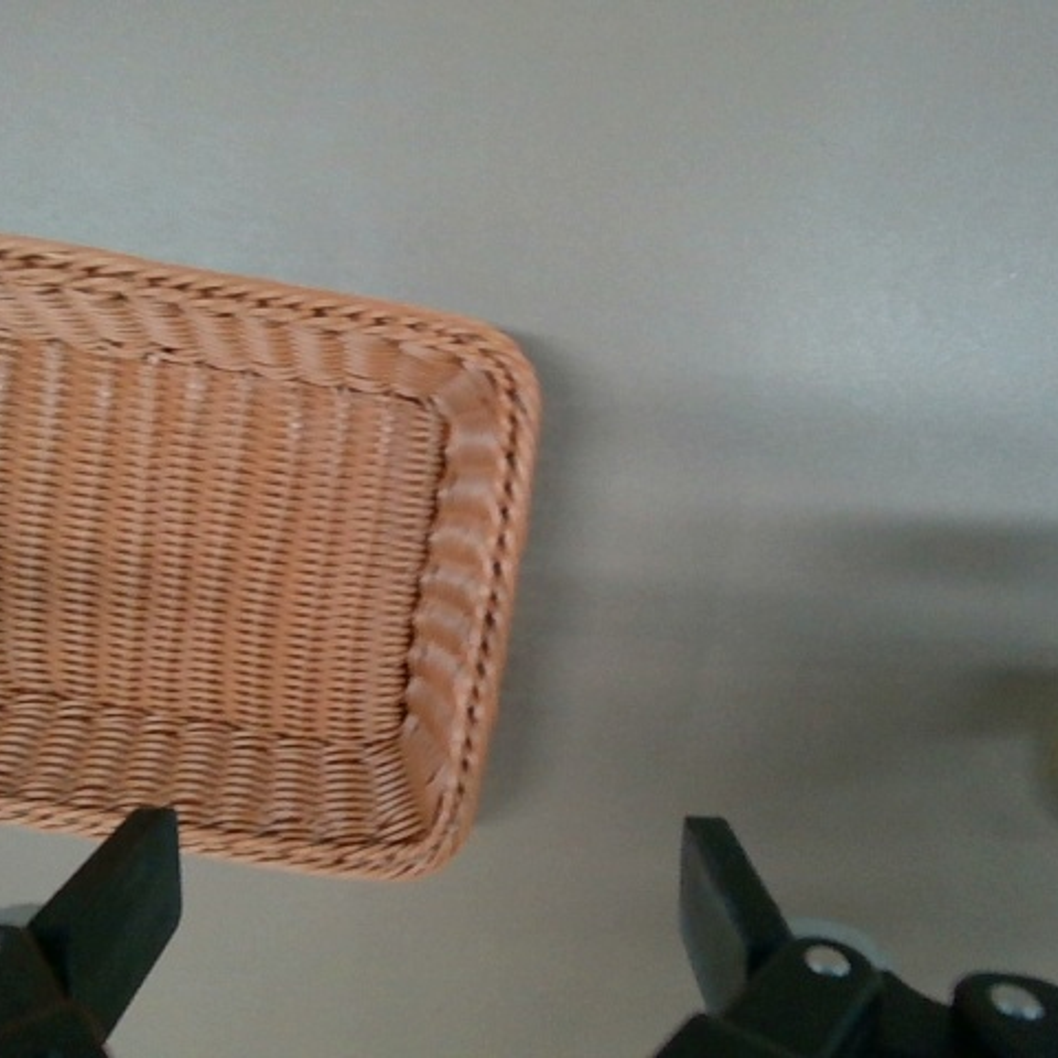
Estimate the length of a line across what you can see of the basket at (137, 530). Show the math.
Physical size ≈ 24.4 cm
Opposite edges: (80, 832), (163, 265)
Size in pixels = √((163 − 80)² + (832 − 265)²) = 573 px
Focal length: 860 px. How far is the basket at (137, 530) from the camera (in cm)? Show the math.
Depth = focal length × physical size / size in pixels = 860 × 24.4 / 573 = 36.6 cm
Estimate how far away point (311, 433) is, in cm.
39.2
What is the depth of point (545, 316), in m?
0.391
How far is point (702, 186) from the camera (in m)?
0.382
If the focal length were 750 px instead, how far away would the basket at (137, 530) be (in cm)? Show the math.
Depth = focal length × physical size / size in pixels = 750 × 24.4 / 573 = 31.9 cm
